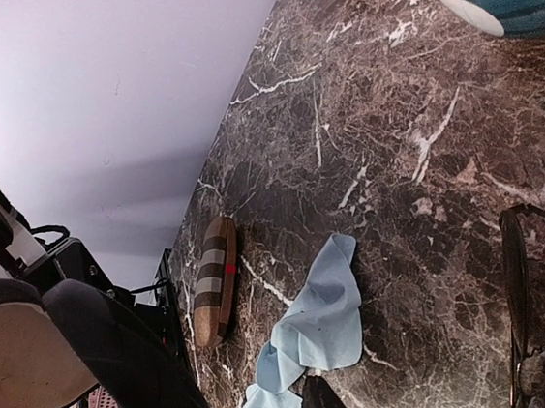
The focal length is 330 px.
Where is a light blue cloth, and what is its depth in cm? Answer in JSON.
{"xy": [317, 335], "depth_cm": 21.2}
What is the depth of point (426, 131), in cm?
19.2
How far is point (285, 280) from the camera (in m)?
0.30
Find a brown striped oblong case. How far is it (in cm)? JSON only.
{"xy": [219, 261], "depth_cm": 37.2}
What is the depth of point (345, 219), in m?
0.25
